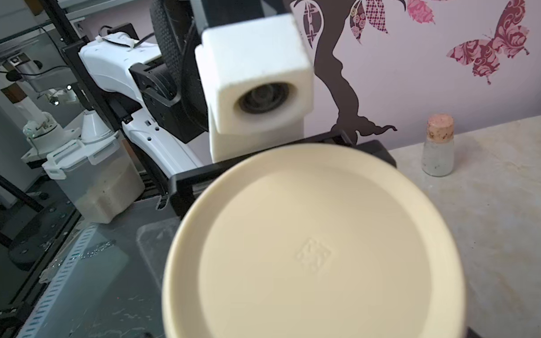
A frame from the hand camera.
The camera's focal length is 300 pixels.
The camera sees pixel (x=88, y=137) at a depth of 77.4 cm.
Looking through the camera, pixel (x=366, y=34) is about 62.3 cm away.
The estimated depth of pixel (x=123, y=251) from the camera is 70.8 cm.
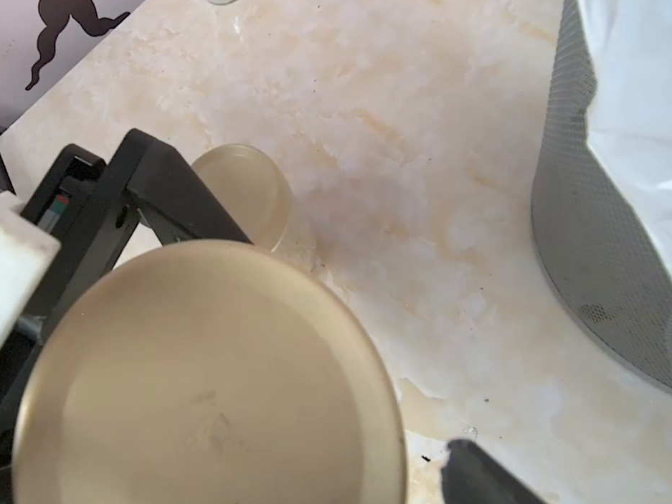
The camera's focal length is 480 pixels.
The camera sees pixel (x=163, y=120) at a depth of 50.5 cm.
Looking through the camera, pixel (x=363, y=107) is about 46.1 cm away.
The estimated depth of pixel (x=188, y=384) from the camera is 10.3 cm.
